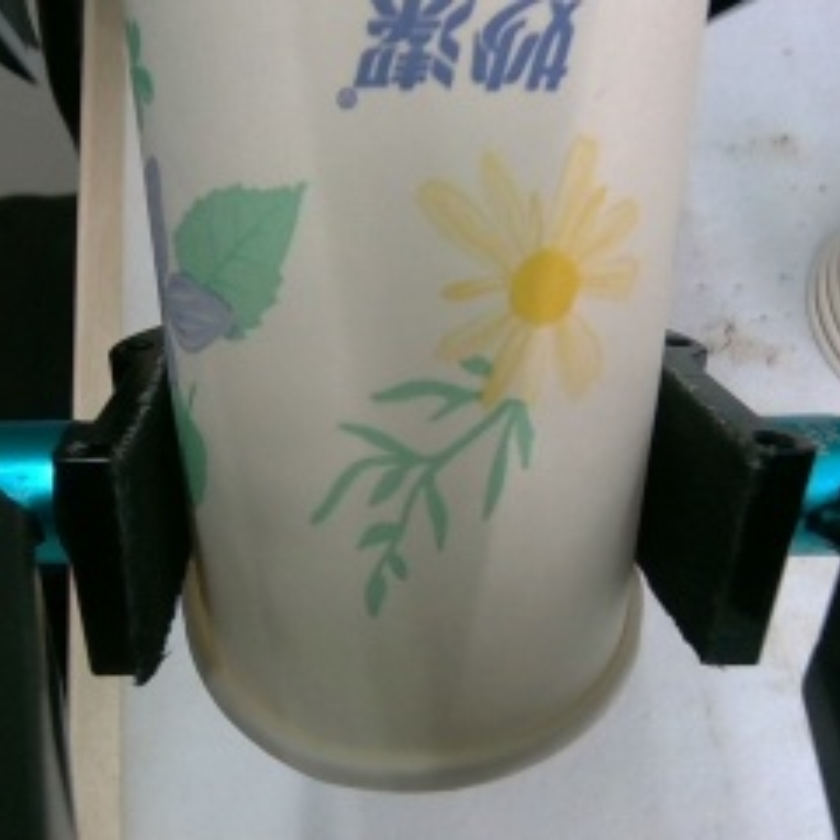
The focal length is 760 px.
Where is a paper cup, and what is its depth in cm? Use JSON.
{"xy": [404, 369], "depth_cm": 7.2}
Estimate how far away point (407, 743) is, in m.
0.09
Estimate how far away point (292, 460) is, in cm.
7.7
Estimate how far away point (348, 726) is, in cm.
8.7
